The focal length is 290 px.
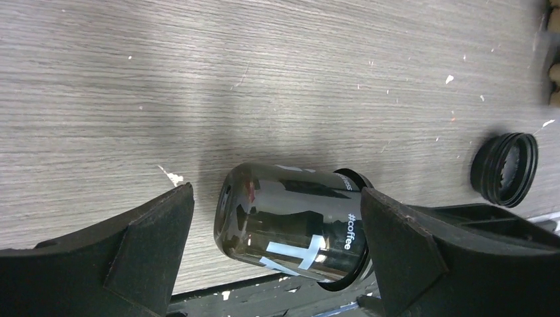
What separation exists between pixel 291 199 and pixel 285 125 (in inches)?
2.92

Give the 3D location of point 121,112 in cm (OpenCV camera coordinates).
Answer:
(-9.9, -2.9, 17.8)

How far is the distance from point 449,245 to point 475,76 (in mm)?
308

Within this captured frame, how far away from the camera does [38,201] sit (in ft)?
0.568

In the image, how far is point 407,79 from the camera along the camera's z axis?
26.9cm

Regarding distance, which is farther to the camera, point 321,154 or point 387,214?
point 321,154

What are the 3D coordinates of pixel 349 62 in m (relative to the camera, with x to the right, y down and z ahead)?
(0.057, -0.079, 0.237)

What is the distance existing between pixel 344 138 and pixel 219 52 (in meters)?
0.129

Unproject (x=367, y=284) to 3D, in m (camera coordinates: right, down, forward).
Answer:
(0.101, 0.145, 0.329)

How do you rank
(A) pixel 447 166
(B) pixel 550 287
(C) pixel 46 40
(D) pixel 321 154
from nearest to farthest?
(B) pixel 550 287 < (C) pixel 46 40 < (D) pixel 321 154 < (A) pixel 447 166

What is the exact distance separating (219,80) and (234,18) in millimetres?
41

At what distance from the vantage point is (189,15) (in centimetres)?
17.9

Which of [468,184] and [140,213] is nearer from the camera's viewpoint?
[140,213]

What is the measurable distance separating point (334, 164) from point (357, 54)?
9.5 cm

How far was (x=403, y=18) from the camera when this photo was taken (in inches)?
9.75

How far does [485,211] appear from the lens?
0.221 metres

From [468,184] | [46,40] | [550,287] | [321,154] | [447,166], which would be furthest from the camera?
[468,184]

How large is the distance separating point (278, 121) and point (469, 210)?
0.542 feet

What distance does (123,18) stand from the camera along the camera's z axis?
166mm

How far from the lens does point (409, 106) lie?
28.0cm

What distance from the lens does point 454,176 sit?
1.122 ft

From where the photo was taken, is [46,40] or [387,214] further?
[46,40]

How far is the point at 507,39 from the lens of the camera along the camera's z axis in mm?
312
